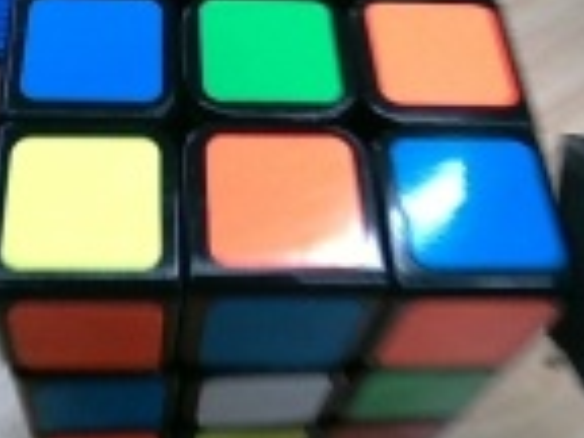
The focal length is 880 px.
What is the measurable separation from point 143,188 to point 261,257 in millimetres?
11

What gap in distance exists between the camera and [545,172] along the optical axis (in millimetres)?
81

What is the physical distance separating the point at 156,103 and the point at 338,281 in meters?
0.02

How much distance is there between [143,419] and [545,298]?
4.3 centimetres

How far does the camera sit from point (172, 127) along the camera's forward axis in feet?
0.25

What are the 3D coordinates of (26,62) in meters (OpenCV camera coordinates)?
(-0.024, -0.014, 0.078)

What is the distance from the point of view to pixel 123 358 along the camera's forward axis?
0.08 meters

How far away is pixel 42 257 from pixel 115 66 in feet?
0.07

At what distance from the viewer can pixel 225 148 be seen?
7.6 centimetres

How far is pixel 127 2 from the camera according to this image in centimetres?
8.3

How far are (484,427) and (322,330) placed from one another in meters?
0.07

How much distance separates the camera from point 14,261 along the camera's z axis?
6.8cm

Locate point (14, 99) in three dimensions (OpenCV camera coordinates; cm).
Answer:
(-2.5, -1.1, 7.6)

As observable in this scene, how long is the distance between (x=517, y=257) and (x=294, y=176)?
2.0 centimetres

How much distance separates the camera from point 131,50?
0.08 metres

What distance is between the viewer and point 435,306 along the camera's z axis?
0.249 feet

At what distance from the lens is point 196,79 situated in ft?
0.26

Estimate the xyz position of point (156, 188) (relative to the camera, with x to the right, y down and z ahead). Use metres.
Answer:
(-0.012, -0.003, 0.073)
